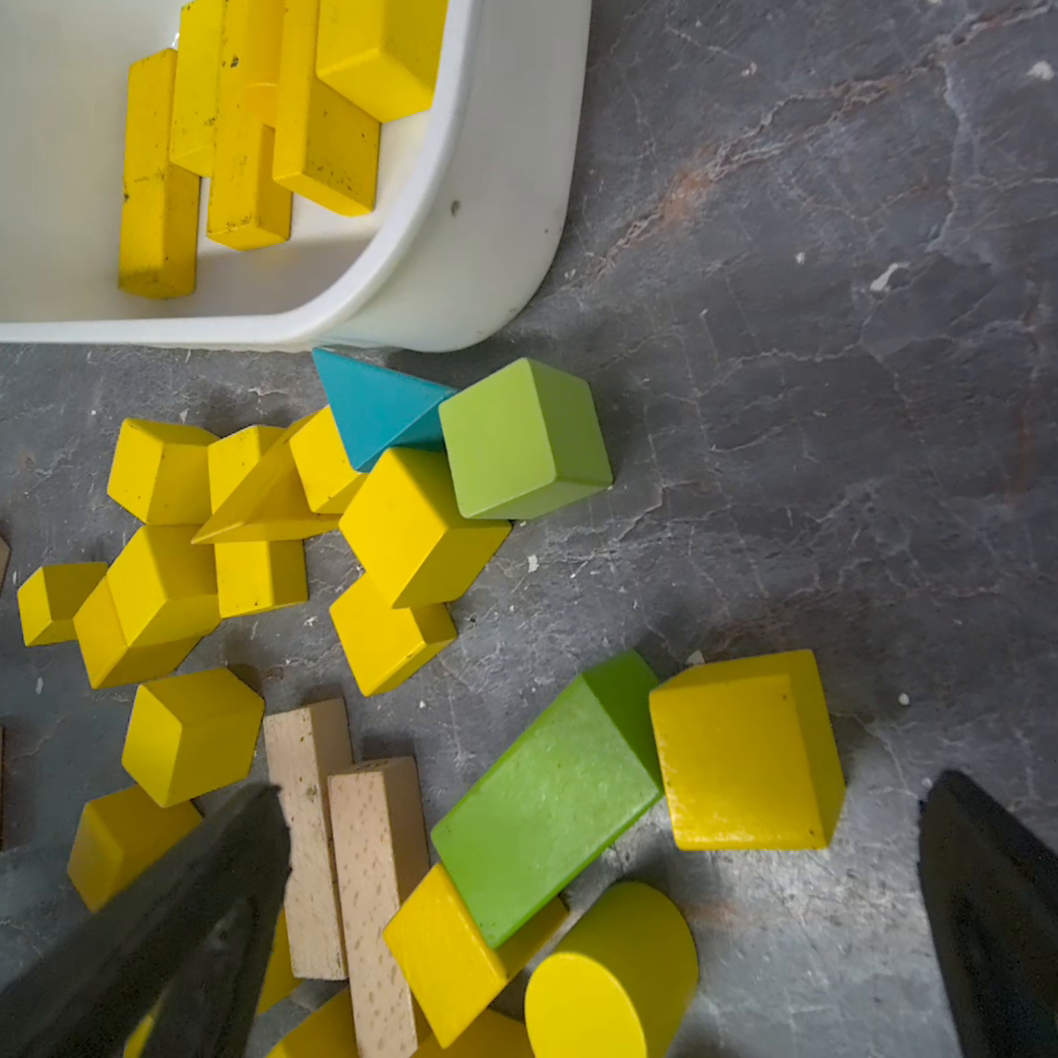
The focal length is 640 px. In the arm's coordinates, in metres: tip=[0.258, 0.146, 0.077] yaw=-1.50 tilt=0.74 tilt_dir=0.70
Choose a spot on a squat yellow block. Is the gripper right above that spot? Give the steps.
Squat yellow block: at (744, 756)
Where the gripper would land: (687, 761)
Gap right in the picture ≈ 0.012 m
Gap up in the picture ≈ 0.002 m
Picture right, in the arm's axes = (cos(yaw), sin(yaw)) = (cos(-1.50), sin(-1.50)) = (0.071, -0.997)
Picture up, in the arm's axes = (-sin(yaw), cos(yaw)) = (0.997, 0.071)
Move = gap right · picture right + gap up · picture up = 0.012 · (0.071, -0.997) + 0.002 · (0.997, 0.071) = (0.003, -0.012) m
New position = tip + move = (0.258, 0.146) + (0.003, -0.012) = (0.261, 0.134) m
Distance to move = √(0.003² + (-0.012)²) = 0.012 m
Lined up (within 0.02 m)? 0.012 < 0.02, so yes
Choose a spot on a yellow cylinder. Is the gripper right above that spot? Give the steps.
Yellow cylinder: at (614, 973)
Where the gripper would land: (687, 761)
Gap right in the picture ≈ -0.017 m
Gap up in the picture ≈ -0.043 m
Picture right, in the arm's axes = (cos(yaw), sin(yaw)) = (cos(-1.50), sin(-1.50)) = (0.071, -0.997)
Picture up, in the arm's axes = (-sin(yaw), cos(yaw)) = (0.997, 0.071)
Move = gap right · picture right + gap up · picture up = -0.017 · (0.071, -0.997) + (-0.043) · (0.997, 0.071) = (-0.044, 0.014) m
New position = tip + move = (0.258, 0.146) + (-0.044, 0.014) = (0.214, 0.160) m
Distance to move = √((-0.044)² + 0.014²) = 0.046 m
Lined up (within 0.02 m)? 0.046 ≥ 0.02, so no
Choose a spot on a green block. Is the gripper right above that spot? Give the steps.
Green block: at (546, 805)
Where the gripper would land: (687, 761)
Gap right in the picture ≈ -0.034 m
Gap up in the picture ≈ -0.015 m
Picture right, in the arm's axes = (cos(yaw), sin(yaw)) = (cos(-1.50), sin(-1.50)) = (0.071, -0.997)
Picture up, in the arm's axes = (-sin(yaw), cos(yaw)) = (0.997, 0.071)
Move = gap right · picture right + gap up · picture up = -0.034 · (0.071, -0.997) + (-0.015) · (0.997, 0.071) = (-0.017, 0.033) m
New position = tip + move = (0.258, 0.146) + (-0.017, 0.033) = (0.241, 0.179) m
Distance to move = √((-0.017)² + 0.033²) = 0.037 m
Lined up (within 0.02 m)? 0.037 ≥ 0.02, so no
